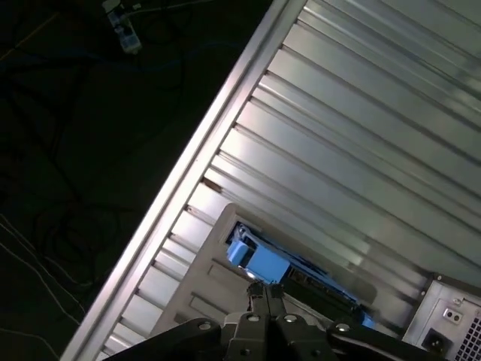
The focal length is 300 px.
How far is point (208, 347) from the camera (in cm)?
10.3
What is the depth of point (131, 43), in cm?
117.4
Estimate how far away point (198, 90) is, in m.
1.198
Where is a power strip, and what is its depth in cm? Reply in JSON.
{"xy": [131, 44], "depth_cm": 117.4}
